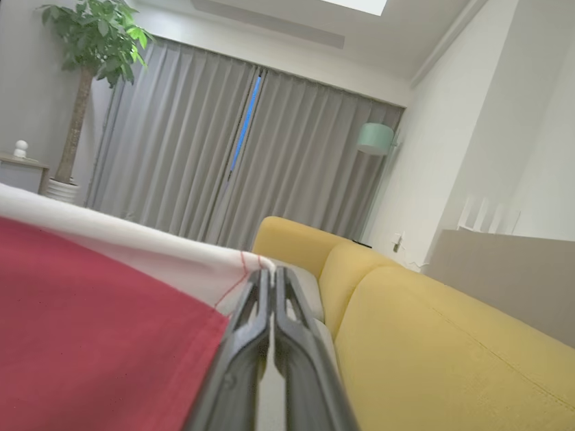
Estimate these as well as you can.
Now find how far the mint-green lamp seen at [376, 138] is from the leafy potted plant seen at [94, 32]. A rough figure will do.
about 2.4 meters

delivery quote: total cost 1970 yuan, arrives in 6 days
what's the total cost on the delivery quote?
1970 yuan

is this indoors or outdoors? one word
indoors

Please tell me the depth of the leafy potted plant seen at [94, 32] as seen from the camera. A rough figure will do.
about 2.7 meters

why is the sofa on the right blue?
it isn't blue, the sofa on the right is yellow.

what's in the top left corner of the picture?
a leafy potted tree

